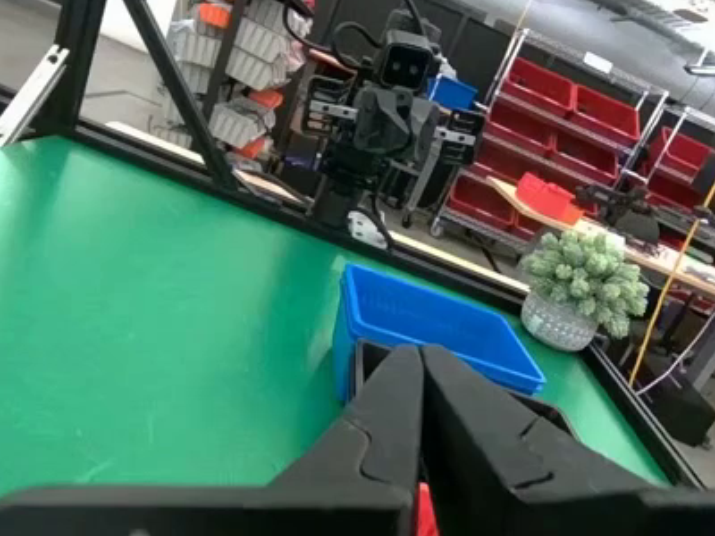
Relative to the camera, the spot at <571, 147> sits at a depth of 4.30m.
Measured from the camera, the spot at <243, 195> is 0.73m away.
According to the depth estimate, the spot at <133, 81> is 3.55m from the camera.
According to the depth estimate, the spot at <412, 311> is 0.49m from the camera.
